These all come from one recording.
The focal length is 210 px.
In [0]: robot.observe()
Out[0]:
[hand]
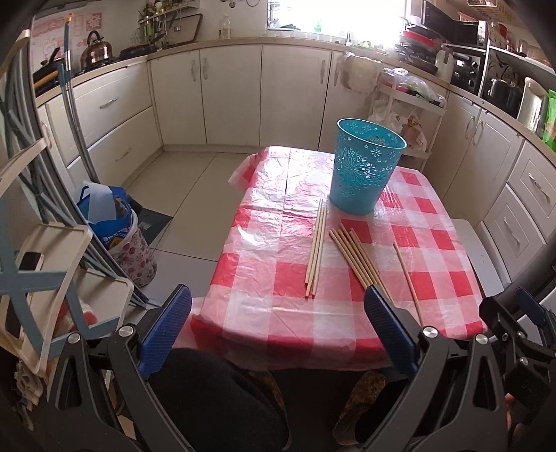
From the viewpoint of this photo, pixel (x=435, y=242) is 0.364 m away.
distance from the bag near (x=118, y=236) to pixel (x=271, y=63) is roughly 1.100 m
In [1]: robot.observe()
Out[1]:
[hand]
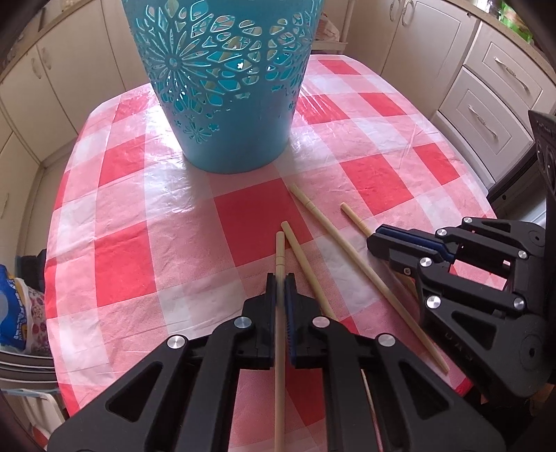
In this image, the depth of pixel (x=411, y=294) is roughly 0.129 m.
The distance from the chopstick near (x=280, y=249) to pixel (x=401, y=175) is 0.143 m.
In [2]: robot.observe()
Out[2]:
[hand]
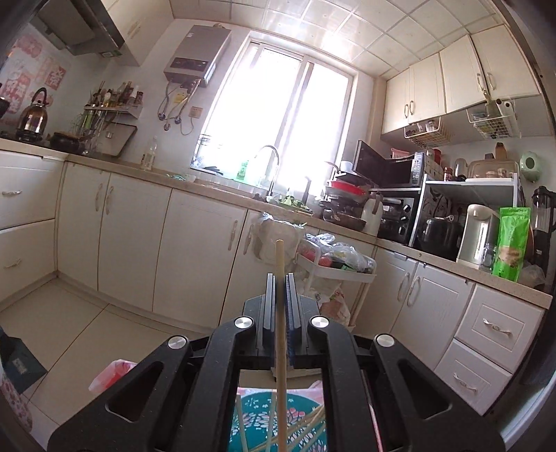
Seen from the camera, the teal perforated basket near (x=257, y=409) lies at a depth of 0.187 m.
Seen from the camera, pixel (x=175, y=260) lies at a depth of 0.946 m.
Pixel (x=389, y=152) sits 1.645 m from the camera.
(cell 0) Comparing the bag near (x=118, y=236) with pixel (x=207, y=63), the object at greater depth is pixel (x=207, y=63).
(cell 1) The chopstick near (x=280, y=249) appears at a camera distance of 0.139 m.
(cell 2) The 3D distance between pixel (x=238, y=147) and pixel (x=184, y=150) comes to 0.407 m.
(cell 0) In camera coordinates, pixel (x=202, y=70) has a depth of 0.964 m.
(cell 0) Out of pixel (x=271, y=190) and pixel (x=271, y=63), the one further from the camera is pixel (x=271, y=63).
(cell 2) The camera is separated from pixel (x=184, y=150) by 1.371 m.
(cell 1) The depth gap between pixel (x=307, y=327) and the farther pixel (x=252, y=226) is 0.070 m.
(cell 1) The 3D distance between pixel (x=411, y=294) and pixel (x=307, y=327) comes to 0.102 m.
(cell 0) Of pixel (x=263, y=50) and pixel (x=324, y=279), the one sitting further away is pixel (x=263, y=50).
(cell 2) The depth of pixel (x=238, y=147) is 1.526 m.
